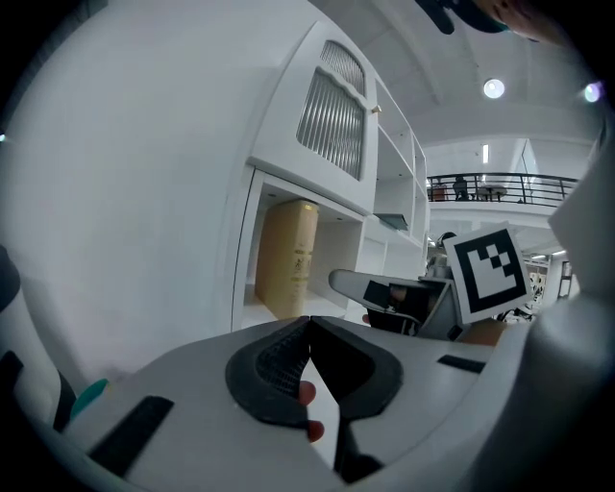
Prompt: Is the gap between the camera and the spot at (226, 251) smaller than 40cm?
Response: Yes

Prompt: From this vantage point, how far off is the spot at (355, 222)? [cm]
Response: 36.2cm

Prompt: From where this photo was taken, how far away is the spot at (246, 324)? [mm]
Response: 216mm

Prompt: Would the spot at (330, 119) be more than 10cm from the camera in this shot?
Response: Yes

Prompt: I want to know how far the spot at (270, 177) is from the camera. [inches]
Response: 7.8in

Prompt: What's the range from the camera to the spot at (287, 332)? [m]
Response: 0.081m

